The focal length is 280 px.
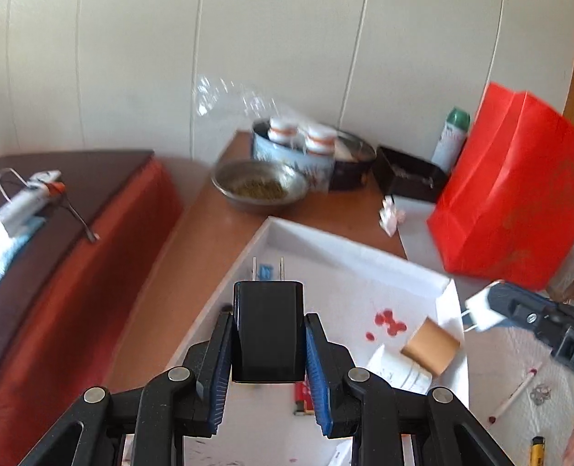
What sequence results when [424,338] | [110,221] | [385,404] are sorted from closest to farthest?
[385,404] → [424,338] → [110,221]

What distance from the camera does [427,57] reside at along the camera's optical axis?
0.564 metres

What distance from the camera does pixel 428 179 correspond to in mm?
660

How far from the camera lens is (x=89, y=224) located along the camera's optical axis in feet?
1.486

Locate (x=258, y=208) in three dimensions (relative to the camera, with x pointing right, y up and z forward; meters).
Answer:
(-0.040, 0.035, 0.396)

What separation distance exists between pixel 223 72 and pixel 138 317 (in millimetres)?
621

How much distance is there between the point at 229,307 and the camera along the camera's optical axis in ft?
0.880

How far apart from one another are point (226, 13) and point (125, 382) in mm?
748

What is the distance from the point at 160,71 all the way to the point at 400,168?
0.668m

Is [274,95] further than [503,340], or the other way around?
[274,95]

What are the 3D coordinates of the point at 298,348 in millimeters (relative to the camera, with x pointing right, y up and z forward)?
(5, -46, 107)

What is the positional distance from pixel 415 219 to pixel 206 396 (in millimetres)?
511

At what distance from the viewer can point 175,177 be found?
2.648ft

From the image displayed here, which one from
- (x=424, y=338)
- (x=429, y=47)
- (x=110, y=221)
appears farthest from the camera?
(x=429, y=47)

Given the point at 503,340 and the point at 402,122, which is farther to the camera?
the point at 402,122

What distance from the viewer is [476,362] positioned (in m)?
0.265

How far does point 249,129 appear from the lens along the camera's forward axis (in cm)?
72.0

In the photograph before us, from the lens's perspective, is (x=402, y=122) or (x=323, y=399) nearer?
(x=323, y=399)

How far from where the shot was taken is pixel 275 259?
348 millimetres

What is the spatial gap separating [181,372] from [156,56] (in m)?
0.785

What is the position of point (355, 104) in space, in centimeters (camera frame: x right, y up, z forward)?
(18.0, 33.3, 66.6)

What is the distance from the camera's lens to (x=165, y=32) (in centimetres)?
54.4

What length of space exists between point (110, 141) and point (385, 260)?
832 millimetres
